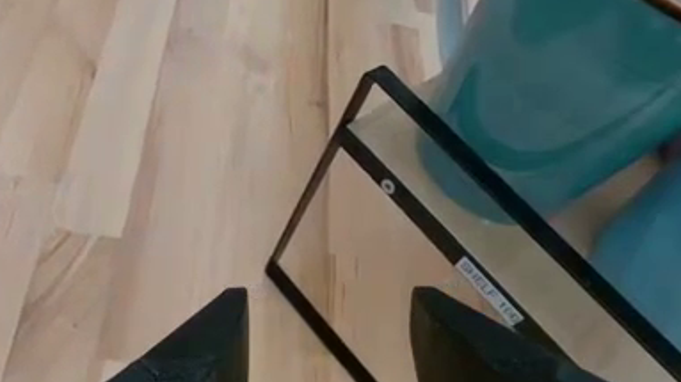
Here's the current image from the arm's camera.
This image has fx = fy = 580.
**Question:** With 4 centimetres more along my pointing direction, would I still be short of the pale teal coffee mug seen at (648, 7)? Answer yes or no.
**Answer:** Yes

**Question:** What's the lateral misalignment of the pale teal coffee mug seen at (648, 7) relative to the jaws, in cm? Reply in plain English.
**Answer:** The side offset from the fingertips to the pale teal coffee mug seen at (648, 7) works out to 9.5 centimetres to the right.

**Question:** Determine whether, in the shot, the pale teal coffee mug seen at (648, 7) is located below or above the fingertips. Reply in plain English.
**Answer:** In the shot, the pale teal coffee mug seen at (648, 7) is above the fingertips.

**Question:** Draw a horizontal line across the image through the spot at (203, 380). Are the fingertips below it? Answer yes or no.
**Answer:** No.

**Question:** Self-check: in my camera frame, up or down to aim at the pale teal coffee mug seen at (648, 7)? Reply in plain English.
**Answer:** Pointing the TCP at the pale teal coffee mug seen at (648, 7) means moving it in the image up.

